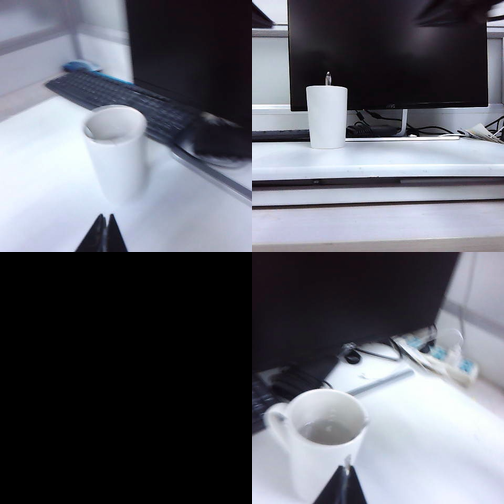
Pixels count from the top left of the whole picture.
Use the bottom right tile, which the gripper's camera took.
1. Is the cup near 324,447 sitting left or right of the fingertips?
left
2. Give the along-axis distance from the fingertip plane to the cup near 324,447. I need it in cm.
8.9 centimetres
